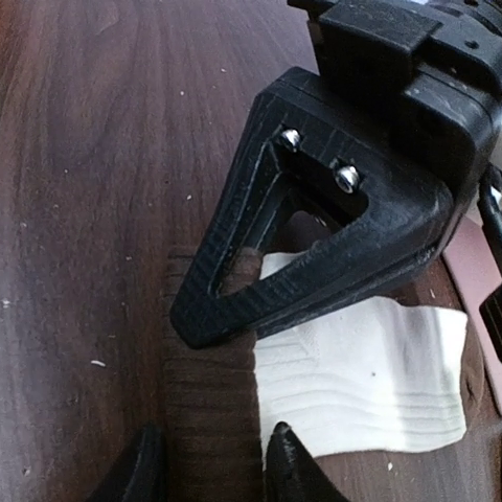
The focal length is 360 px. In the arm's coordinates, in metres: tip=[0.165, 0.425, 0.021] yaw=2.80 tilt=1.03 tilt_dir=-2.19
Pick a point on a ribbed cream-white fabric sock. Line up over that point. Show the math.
Ribbed cream-white fabric sock: pixel (363, 377)
Going straight down, the gripper lands at: (207, 439)
Gap right in the image ≈ 0.076 m
Gap up in the image ≈ 0.023 m
Image right, in the arm's axes = (cos(yaw), sin(yaw)) = (cos(2.80), sin(2.80)) = (-0.942, 0.335)
Image up, in the arm's axes = (-sin(yaw), cos(yaw)) = (-0.335, -0.942)
Move = gap right × image right + gap up × image up = 0.076 × (-0.942, 0.335) + 0.023 × (-0.335, -0.942) = (-0.079, 0.004) m
New position = tip + move = (0.165, 0.425) + (-0.079, 0.004) = (0.086, 0.429) m
Distance to move = √((-0.079)² + 0.004²) = 0.079 m
Lined up before moving (within 0.02 m)? 0.079 ≥ 0.02, so no
